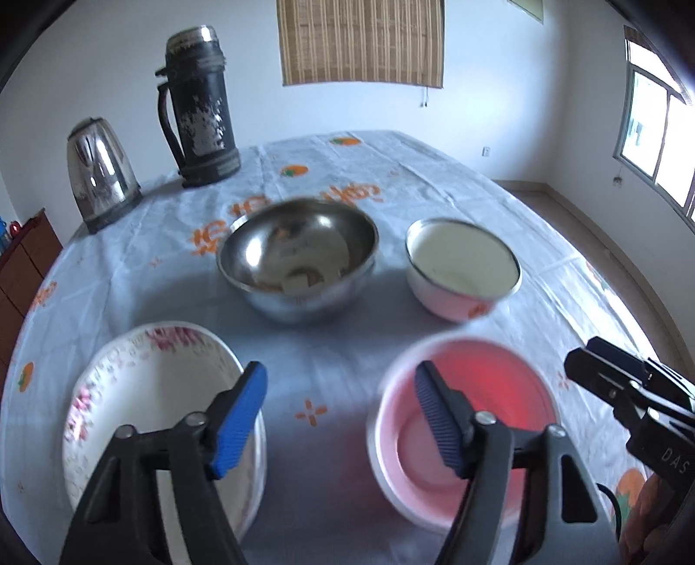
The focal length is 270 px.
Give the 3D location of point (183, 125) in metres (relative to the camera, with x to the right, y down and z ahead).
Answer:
(-0.286, -0.315, 0.350)

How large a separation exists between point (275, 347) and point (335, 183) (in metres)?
0.307

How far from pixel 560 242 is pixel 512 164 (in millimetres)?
2681

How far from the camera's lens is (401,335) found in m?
0.212

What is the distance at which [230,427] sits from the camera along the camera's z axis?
7.3 centimetres

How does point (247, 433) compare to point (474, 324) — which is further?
point (474, 324)

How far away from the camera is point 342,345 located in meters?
0.207

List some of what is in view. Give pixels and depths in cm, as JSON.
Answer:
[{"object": "flowered plate", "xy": [161, 417], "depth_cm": 15.1}, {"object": "steel bowl", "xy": [298, 257], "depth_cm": 22.9}, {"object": "pink bowl", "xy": [418, 449], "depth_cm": 14.9}, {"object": "tabletop", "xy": [435, 174], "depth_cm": 44.3}, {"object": "white bowl", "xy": [463, 267], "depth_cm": 24.9}]

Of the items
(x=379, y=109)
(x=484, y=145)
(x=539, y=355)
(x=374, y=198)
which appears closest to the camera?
(x=539, y=355)

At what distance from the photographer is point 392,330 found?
0.216 m

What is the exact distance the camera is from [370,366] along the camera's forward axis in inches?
7.62

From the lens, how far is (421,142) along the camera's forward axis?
1.984 ft

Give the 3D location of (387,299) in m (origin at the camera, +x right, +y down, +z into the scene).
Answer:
(0.044, 0.002, 0.238)

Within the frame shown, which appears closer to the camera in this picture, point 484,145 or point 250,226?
point 250,226

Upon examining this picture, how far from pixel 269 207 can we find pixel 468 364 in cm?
21.2

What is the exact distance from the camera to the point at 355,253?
0.215 metres

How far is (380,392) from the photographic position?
0.421 ft

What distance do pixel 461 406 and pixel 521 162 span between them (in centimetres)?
317.5
